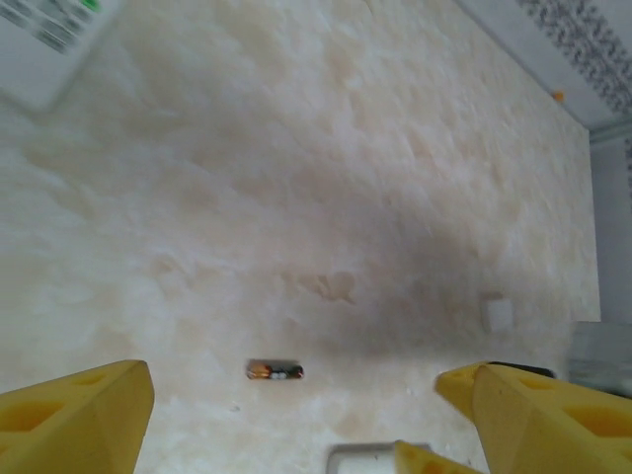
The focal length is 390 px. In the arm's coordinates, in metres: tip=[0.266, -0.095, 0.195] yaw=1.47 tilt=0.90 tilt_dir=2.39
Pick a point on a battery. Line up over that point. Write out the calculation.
Battery: at (260, 369)
Spot straight below the gripper: (130, 346)
Offset right in the picture ≈ 0.086 m
Offset up in the picture ≈ -0.017 m
Picture right, in the arm's axes = (cos(yaw), sin(yaw)) = (cos(1.47), sin(1.47)) = (0.101, 0.995)
Picture up, in the arm's axes = (-sin(yaw), cos(yaw)) = (-0.995, 0.101)
Move = offset right * picture right + offset up * picture up = 0.086 * (0.101, 0.995) + (-0.017) * (-0.995, 0.101) = (0.026, 0.084) m
Target = tip + move = (0.266, -0.095) + (0.026, 0.084) = (0.292, -0.011) m
Distance to move = sqrt(0.026^2 + 0.084^2) = 0.088 m
Lined up already (within 0.02 m)? 0.088 >= 0.02, so no
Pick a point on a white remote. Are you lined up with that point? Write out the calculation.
White remote: at (49, 37)
Spot straight below the gripper: (130, 346)
Offset right in the picture ≈ -0.065 m
Offset up in the picture ≈ 0.176 m
Picture right, in the arm's axes = (cos(yaw), sin(yaw)) = (cos(1.47), sin(1.47)) = (0.101, 0.995)
Picture up, in the arm's axes = (-sin(yaw), cos(yaw)) = (-0.995, 0.101)
Move = offset right * picture right + offset up * picture up = -0.065 * (0.101, 0.995) + 0.176 * (-0.995, 0.101) = (-0.182, -0.047) m
Target = tip + move = (0.266, -0.095) + (-0.182, -0.047) = (0.084, -0.142) m
Distance to move = sqrt((-0.182)^2 + (-0.047)^2) = 0.188 m
Lined up (within 0.02 m)? 0.188 >= 0.02, so no
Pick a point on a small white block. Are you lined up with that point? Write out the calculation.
Small white block: at (497, 313)
Spot straight below the gripper: (130, 346)
Offset right in the picture ≈ 0.415 m
Offset up in the picture ≈ 0.029 m
Picture right, in the arm's axes = (cos(yaw), sin(yaw)) = (cos(1.47), sin(1.47)) = (0.101, 0.995)
Picture up, in the arm's axes = (-sin(yaw), cos(yaw)) = (-0.995, 0.101)
Move = offset right * picture right + offset up * picture up = 0.415 * (0.101, 0.995) + 0.029 * (-0.995, 0.101) = (0.013, 0.416) m
Target = tip + move = (0.266, -0.095) + (0.013, 0.416) = (0.279, 0.321) m
Distance to move = sqrt(0.013^2 + 0.416^2) = 0.416 m
Lined up (within 0.02 m)? 0.416 >= 0.02, so no
